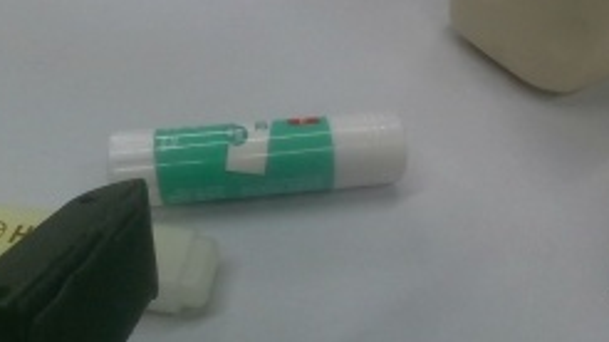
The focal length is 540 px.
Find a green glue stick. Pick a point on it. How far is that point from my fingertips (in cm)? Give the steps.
Where the fingertips would meet: pixel (380, 204), depth: about 11.4 cm
Green glue stick: pixel (251, 159), depth: about 17.3 cm
Ahead = object depth - fingertip depth = 17.3 - 11.4 = 5.9 cm
Right of the fingertips: about -3.6 cm
Down from the fingertips: about -1.0 cm
Distance = sqrt(ahead^2 + right^2 + down^2) = sqrt(5.9^2 + (-3.6)^2 + (-1.0)^2) = 7.0 cm
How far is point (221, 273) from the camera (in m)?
0.169
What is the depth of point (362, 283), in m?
0.171
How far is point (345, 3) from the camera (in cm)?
28.5
